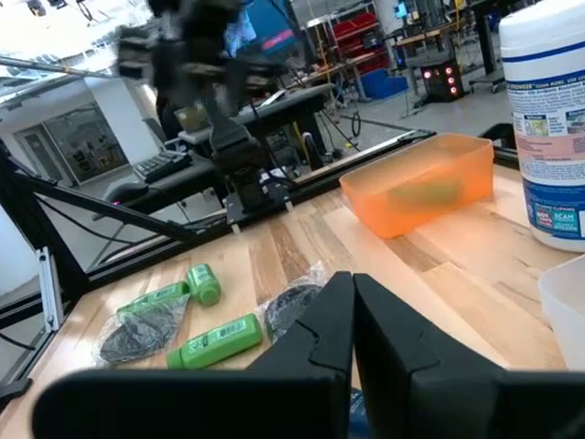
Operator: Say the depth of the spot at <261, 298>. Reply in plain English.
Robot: The picture puts the spot at <261, 298> at a depth of 49.1 centimetres.
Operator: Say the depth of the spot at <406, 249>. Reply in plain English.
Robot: The picture puts the spot at <406, 249> at a depth of 46.5 centimetres.
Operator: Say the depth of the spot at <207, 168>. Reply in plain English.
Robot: The picture puts the spot at <207, 168> at a depth of 117.1 centimetres.
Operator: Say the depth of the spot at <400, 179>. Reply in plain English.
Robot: The picture puts the spot at <400, 179> at a depth of 59.0 centimetres.
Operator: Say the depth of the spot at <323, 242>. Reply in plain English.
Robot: The picture puts the spot at <323, 242> at a depth of 56.8 centimetres.
